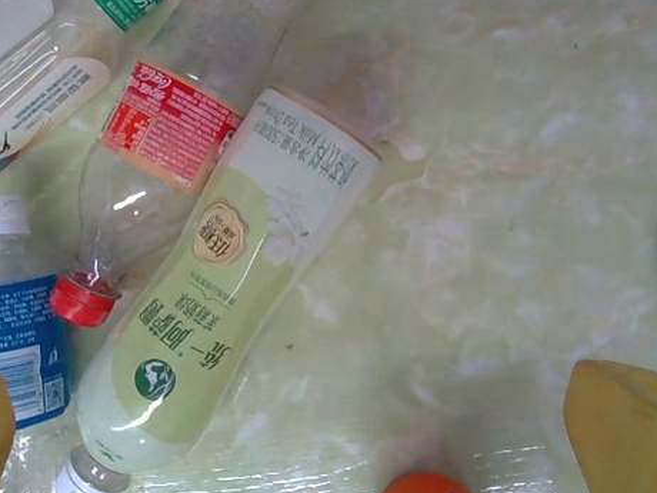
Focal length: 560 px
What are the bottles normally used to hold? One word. Drinks
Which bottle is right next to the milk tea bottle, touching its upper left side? The clear one with a red cap
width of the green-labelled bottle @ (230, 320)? 5.2 cm.
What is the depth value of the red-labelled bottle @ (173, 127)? 25.0 cm.
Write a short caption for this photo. Several plastic bottles lie on a pale green marbled surface.
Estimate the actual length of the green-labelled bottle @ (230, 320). 18.0 cm.
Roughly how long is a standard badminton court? About 13.4 metres
